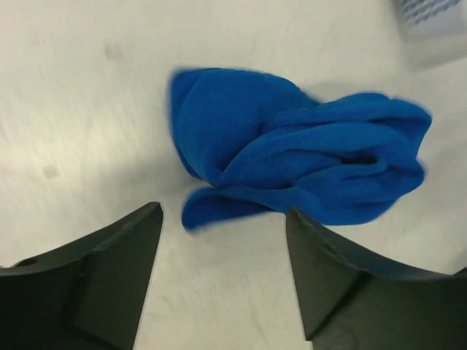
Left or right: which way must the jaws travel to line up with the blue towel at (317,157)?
right

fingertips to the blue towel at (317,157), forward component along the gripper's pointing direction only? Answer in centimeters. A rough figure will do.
12 cm

